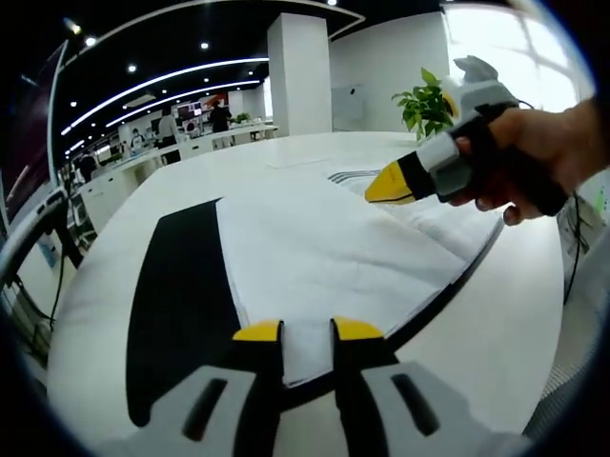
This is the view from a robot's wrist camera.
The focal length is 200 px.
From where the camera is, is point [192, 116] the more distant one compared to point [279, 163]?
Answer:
Yes.
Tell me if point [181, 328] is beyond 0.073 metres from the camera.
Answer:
Yes.
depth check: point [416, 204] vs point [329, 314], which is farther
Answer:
Point [416, 204].
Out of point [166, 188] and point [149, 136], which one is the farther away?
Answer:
Point [149, 136].
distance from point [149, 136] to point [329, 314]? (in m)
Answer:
6.226 metres.
